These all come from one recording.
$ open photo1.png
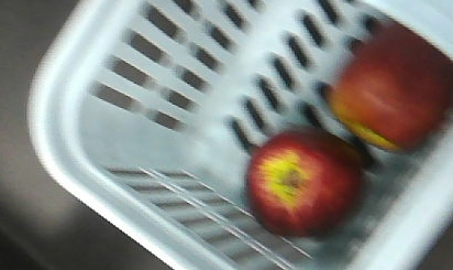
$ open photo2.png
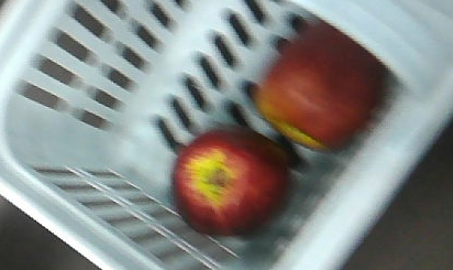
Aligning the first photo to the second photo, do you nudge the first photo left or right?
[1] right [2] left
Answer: 2
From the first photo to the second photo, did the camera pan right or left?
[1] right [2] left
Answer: 1
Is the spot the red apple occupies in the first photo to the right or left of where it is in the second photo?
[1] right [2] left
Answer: 1
